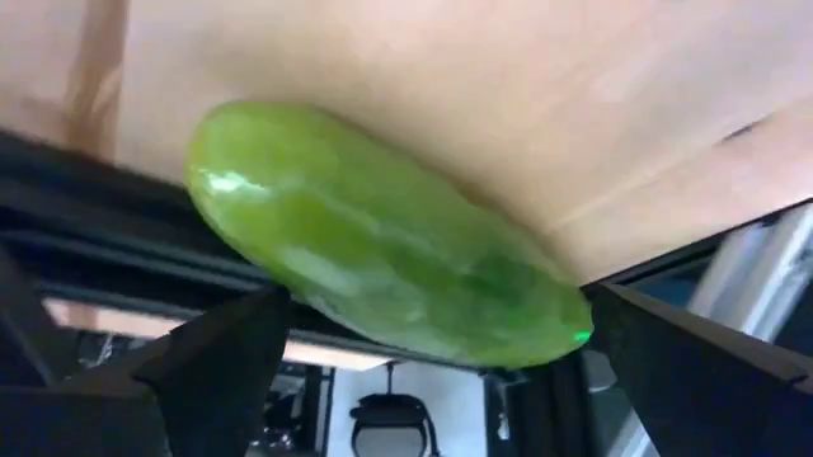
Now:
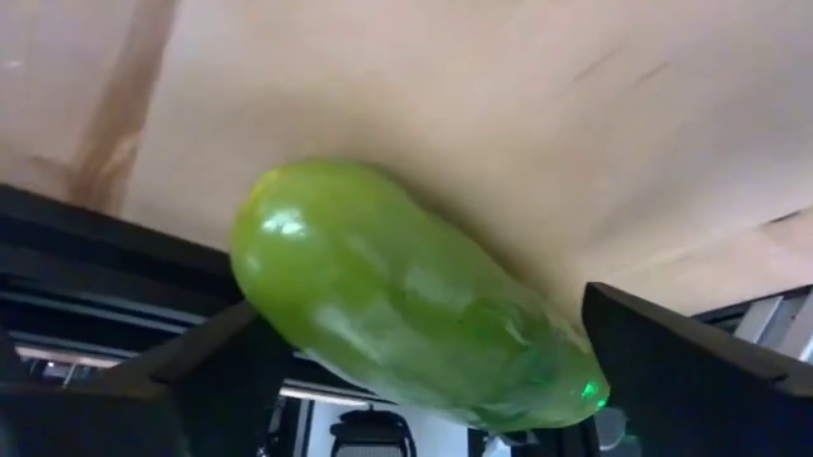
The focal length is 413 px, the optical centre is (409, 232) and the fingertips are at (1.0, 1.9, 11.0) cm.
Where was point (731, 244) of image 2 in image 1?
[694, 164]
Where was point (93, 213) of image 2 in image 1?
[88, 153]
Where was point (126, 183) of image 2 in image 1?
[115, 121]
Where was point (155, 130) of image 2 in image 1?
[133, 65]
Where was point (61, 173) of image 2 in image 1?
[57, 116]
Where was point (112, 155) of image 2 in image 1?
[98, 93]
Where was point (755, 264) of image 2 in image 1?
[722, 187]
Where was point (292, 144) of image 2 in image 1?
[255, 80]
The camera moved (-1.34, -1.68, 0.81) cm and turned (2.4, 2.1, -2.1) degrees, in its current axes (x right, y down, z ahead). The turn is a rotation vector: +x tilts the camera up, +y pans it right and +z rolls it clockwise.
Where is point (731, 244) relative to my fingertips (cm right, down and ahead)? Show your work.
Same point in image 1: (694, 164)
Lens distortion: small
Without the rotation = (694, 164) rotated by (-2.4, -2.1, 2.1) degrees = (673, 193)
Shift in x = 673 - 731 = -58 px
Pixels from centre = 673 - 409 = 264 px
Depth = (focal length * move right - pixels from centre * move ahead) / shift = (413 * (-1.34) - 264 * 0.81) / (-58) = (-553.42 - 213.84) / (-58) = -767.26 / (-58) = 13.2 cm
Right of the camera = (x - centre x) * depth / focal length = (731 - 409) * 13.2 / 413 = 10.3 cm
Down from the camera = (y - centre y) * depth / focal length = (244 - 232) * 13.2 / 413 = 0.4 cm
From the fingertips = (right, down, depth) - fingertips = (10.3, 0.4, 13.2) - (1.0, 1.9, 11.0) = (9.3, -1.5, 2.2) cm
Between the fingers? no
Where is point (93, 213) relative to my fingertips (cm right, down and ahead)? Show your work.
Same point in image 1: (88, 153)
Lens distortion: small
Without the rotation = (88, 153) rotated by (-2.4, -2.1, 2.1) degrees = (69, 157)
Shift in y = 157 - 213 = -56 px
Pixels from centre = 157 - 232 = -75 px
Depth = (focal length * move down - pixels from centre * move ahead) / shift = (413 * (-1.68) - (-75) * 0.81) / (-56) = (-693.84 - (-60.75)) / (-56) = -633.09 / (-56) = 11.3 cm
Right of the camera ~ -8.8 cm
Down from the camera ~ -0.5 cm
From the fingertips = (right, down, depth) - fingertips = (-8.8, -0.5, 11.3) - (1.0, 1.9, 11.0) = (-9.8, -2.4, 0.3) cm
Between the fingers? no
